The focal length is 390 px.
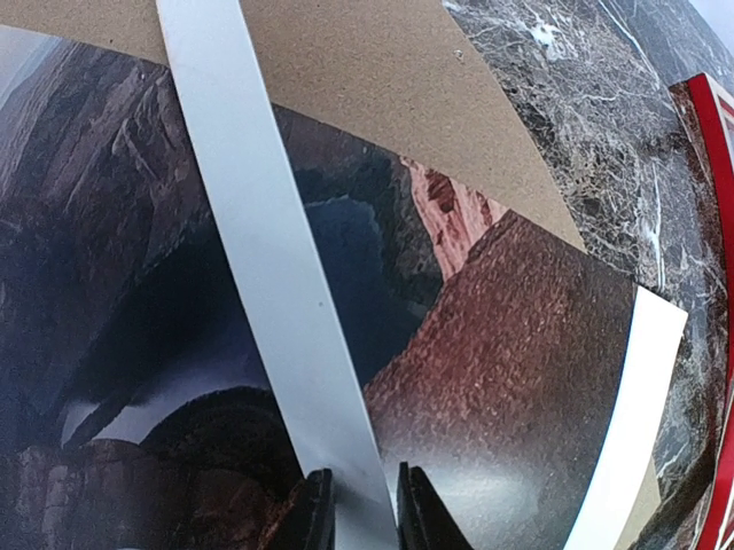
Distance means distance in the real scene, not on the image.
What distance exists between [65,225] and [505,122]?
14.3 centimetres

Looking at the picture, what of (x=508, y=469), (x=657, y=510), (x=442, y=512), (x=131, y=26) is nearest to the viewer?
(x=442, y=512)

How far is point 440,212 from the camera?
11.6 centimetres

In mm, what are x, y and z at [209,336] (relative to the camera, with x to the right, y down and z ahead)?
(-37, 15, 93)

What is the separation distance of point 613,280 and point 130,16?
0.660 feet

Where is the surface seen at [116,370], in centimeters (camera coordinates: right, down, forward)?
(-6.1, 2.4, 8.4)

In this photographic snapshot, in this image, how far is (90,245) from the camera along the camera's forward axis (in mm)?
84

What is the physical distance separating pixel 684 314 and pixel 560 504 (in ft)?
0.380

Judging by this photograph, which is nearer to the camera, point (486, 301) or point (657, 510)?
point (486, 301)

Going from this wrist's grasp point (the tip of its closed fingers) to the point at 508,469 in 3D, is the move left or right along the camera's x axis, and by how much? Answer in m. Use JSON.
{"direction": "right", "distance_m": 0.050}

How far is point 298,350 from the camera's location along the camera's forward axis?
100 mm

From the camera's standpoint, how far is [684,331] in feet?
0.575

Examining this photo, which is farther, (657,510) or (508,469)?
(657,510)

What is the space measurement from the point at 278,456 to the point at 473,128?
0.118m

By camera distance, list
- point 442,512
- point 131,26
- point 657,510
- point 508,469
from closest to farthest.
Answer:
1. point 442,512
2. point 131,26
3. point 508,469
4. point 657,510

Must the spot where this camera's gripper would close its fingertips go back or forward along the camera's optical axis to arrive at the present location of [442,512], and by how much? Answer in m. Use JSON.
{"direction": "back", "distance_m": 0.024}

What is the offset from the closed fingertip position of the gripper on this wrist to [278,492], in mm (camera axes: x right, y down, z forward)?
(-24, 5, 3)

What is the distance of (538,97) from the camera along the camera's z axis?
0.468 ft

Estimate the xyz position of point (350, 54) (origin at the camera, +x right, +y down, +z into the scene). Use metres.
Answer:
(-0.002, -0.070, 0.111)

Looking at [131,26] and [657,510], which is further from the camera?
[657,510]

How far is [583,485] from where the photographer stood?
131 mm

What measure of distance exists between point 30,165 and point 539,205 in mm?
162

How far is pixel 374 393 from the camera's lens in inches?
4.16

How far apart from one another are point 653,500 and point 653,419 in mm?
58

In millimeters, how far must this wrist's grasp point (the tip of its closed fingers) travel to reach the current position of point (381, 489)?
14

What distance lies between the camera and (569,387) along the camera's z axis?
0.424 ft

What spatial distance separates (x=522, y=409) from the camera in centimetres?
12.2
